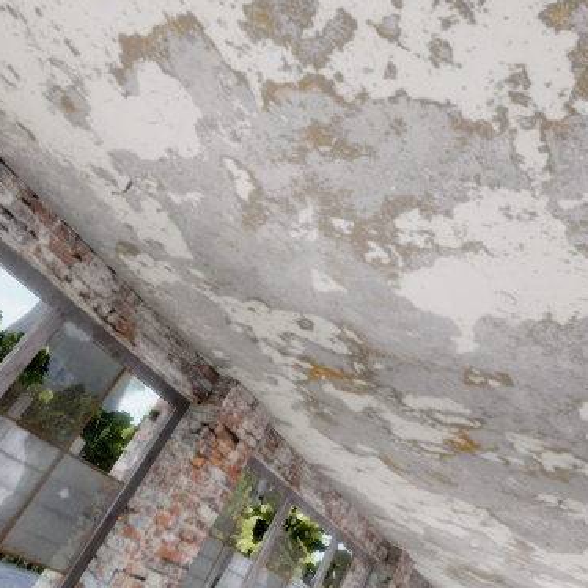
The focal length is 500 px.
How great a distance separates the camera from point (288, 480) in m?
4.95

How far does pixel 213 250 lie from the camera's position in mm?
2537

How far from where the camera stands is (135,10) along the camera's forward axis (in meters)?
1.60

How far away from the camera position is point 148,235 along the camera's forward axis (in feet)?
8.97

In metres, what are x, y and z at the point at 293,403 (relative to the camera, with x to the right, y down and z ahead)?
(0.00, 0.86, 3.84)

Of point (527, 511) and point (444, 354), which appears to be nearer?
point (444, 354)

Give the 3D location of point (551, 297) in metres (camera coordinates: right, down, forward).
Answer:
(0.88, 0.02, 1.67)

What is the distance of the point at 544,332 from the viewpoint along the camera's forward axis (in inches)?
71.7

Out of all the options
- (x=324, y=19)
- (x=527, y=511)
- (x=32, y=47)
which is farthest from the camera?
(x=527, y=511)

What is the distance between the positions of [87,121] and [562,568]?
15.7ft

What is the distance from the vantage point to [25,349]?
10.1ft

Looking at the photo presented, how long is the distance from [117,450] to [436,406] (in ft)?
73.6

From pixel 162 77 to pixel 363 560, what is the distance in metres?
6.62

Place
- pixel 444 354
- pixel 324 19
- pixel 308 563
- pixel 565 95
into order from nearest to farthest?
1. pixel 565 95
2. pixel 324 19
3. pixel 444 354
4. pixel 308 563

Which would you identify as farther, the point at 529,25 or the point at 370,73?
the point at 370,73

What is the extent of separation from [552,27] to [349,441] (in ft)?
11.0

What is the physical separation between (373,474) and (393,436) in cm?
118

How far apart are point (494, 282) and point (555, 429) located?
3.48 feet

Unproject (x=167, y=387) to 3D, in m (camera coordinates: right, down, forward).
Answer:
(-0.97, 0.74, 3.89)

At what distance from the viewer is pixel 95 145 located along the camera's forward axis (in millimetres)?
2297

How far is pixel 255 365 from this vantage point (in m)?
3.56

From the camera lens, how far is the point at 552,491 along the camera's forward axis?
289cm

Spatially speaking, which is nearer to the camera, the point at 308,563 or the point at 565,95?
the point at 565,95
